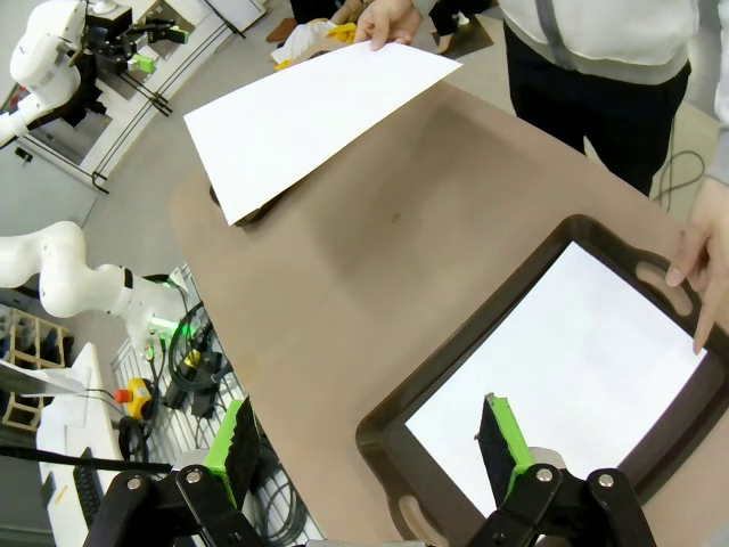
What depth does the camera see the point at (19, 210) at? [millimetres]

About 3256 millimetres.

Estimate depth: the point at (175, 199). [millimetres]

About 954 millimetres.

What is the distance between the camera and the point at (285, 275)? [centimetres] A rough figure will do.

About 67 centimetres.

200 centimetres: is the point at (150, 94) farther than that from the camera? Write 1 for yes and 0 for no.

1

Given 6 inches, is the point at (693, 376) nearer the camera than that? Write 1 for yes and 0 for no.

0

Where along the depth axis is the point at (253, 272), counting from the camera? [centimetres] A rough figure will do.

About 71 centimetres.

